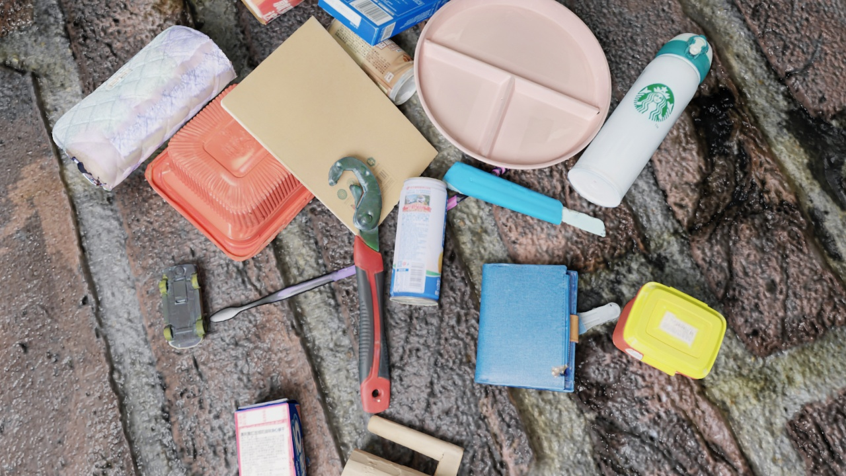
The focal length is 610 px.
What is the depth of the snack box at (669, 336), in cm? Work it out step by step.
Opposite edges: (622, 310), (717, 355)
True size ≈ 10.9 cm
Apparent size = √((717 − 622)² + (355 − 310)²) = 105 px
Distance = focal length × true size / apparent size = 610 × 10.9 / 105 = 63.3 cm
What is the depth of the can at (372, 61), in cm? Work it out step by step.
Opposite edges: (334, 18), (409, 99)
True size ≈ 13.0 cm
Apparent size = √((409 − 334)² + (99 − 18)²) = 110 px
Distance = focal length × true size / apparent size = 610 × 13.0 / 110 = 72.1 cm
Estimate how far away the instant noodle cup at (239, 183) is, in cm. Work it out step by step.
Opposite edges: (184, 126), (281, 230)
True size ≈ 16.0 cm
Apparent size = √((281 − 184)² + (230 − 126)²) = 142 px
Distance = focal length × true size / apparent size = 610 × 16.0 / 142 = 68.7 cm
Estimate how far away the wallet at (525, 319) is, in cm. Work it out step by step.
Opposite edges: (525, 264), (526, 388)
True size ≈ 13.3 cm
Apparent size = √((526 − 525)² + (388 − 264)²) = 124 px
Distance = focal length × true size / apparent size = 610 × 13.3 / 124 = 65.4 cm
